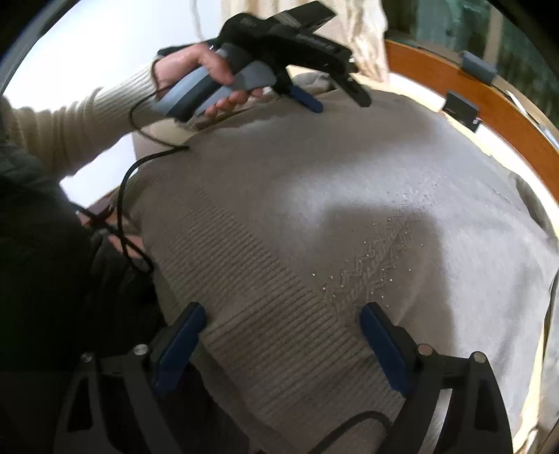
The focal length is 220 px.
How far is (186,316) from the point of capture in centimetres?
9.6

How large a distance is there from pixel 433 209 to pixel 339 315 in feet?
0.505

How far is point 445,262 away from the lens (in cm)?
14.3

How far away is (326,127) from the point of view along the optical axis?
24.7 centimetres

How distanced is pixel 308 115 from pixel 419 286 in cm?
25.8

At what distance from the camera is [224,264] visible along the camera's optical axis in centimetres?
13.6

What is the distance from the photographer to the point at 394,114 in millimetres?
308

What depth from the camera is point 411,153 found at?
232 millimetres

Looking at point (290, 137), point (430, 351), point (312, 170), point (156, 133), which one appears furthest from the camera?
point (156, 133)

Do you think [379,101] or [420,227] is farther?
[379,101]

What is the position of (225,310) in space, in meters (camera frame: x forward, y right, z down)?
(0.117, -0.032, 0.037)

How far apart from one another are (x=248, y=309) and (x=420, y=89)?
2.382 feet

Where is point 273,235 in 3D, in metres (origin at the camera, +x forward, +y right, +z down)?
(0.150, -0.006, -0.008)

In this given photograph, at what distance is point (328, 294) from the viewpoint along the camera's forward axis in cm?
12.6

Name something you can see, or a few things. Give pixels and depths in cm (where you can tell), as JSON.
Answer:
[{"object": "cream ribbed sleeve", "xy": [70, 118]}, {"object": "ribbed hem", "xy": [265, 314], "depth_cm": 11.7}, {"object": "black cable", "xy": [120, 205]}]

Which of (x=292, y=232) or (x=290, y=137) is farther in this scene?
(x=290, y=137)

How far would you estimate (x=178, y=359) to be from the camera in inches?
2.99
